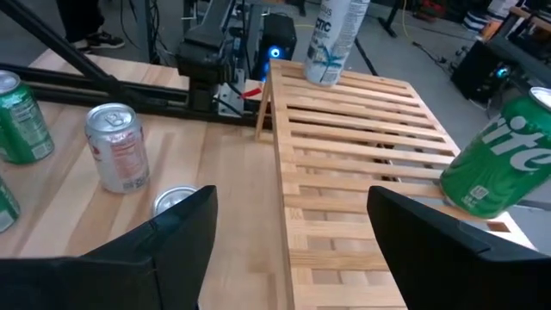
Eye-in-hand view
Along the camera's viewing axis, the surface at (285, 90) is 38.8 centimeters out.
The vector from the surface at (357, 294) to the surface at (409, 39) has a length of 471.4 centimeters.
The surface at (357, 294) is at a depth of 20.4 centimeters.
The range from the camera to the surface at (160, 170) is 45.3 centimeters.
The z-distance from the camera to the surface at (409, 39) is 411.4 centimeters.
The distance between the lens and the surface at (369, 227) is 24.9 centimeters.
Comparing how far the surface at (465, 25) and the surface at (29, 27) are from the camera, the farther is the surface at (465, 25).
